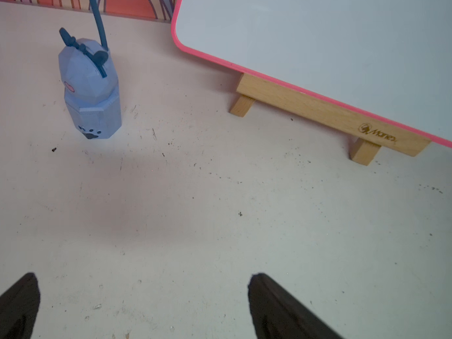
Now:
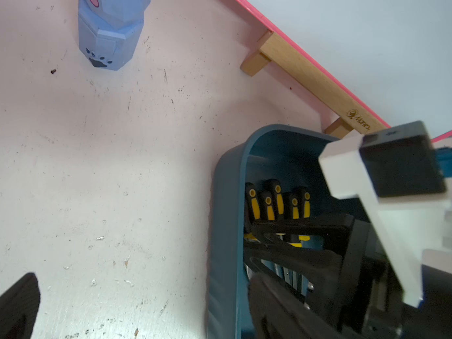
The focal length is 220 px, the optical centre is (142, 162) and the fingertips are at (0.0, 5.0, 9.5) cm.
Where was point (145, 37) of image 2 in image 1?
[132, 107]
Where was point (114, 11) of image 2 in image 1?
[86, 92]
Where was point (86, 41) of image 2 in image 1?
[76, 119]
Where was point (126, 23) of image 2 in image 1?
[99, 97]
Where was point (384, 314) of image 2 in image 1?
out of view
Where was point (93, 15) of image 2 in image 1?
[74, 99]
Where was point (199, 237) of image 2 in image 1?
[214, 298]
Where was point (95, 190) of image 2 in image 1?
[90, 252]
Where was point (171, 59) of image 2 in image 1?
[158, 119]
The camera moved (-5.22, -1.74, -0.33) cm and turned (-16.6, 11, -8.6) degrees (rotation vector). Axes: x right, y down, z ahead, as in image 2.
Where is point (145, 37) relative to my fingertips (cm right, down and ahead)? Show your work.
Same point in image 1: (132, 107)
Lens distortion: small
With the camera's turn undone = (132, 107) rotated by (16.6, -11, 8.6) degrees = (100, 25)
Shift in x = 100 − 145 = -45 px
Pixels from centre = 100 − 142 = -42 px
Depth = (focal length × move right − pixels from centre × move ahead) ÷ shift = (220 × (-5.22) − (-42) × (-0.33)) ÷ (-45) = (-1148.4 − 13.86) ÷ (-45) = -1162.26 ÷ (-45) = 25.8 cm
Right of the camera ≈ 0.4 cm
Down from the camera ≈ -13.7 cm
Offset = (right, down, depth) − fingertips = (0.4, -13.7, 25.8) − (0.0, 5.0, 9.5) = (0.4, -18.7, 16.3) cm
Between the fingers? no
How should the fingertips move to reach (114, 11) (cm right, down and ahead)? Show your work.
Same point in image 1: (86, 92)
Lens distortion: small
With the camera's turn undone = (86, 92) rotated by (16.6, -11, 8.6) degrees = (44, -11)
Shift in x = 44 − 114 = -70 px
Pixels from centre = 44 − 142 = -98 px
Depth = (focal length × move right − pixels from centre × move ahead) ÷ shift = (220 × (-5.22) − (-98) × (-0.33)) ÷ (-70) = (-1148.4 − 32.34) ÷ (-70) = -1180.74 ÷ (-70) = 16.9 cm
Right of the camera ≈ -2.2 cm
Down from the camera ≈ -10.9 cm
Offset = (right, down, depth) − fingertips = (-2.2, -10.9, 16.9) − (0.0, 5.0, 9.5) = (-2.2, -15.9, 7.4) cm
Between the fingers? no
